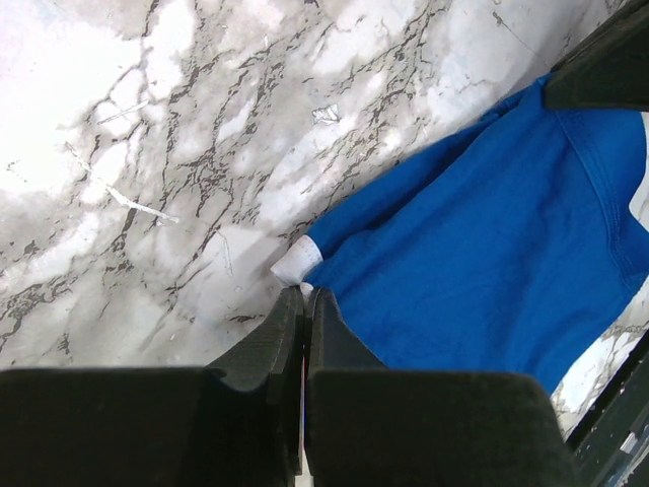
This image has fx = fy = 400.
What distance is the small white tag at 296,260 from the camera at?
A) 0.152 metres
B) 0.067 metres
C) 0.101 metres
A
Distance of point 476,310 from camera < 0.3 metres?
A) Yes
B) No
A
